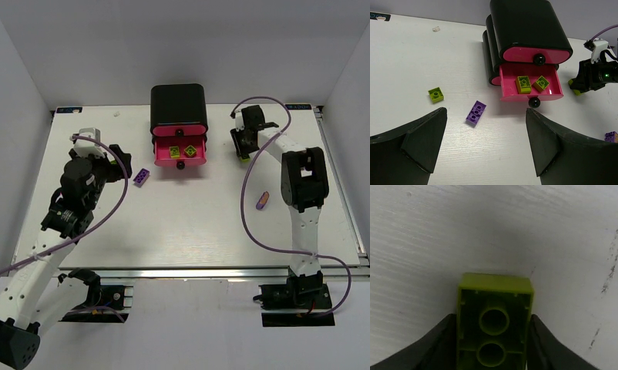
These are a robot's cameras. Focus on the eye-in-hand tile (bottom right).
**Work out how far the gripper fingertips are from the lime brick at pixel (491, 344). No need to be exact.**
14 millimetres

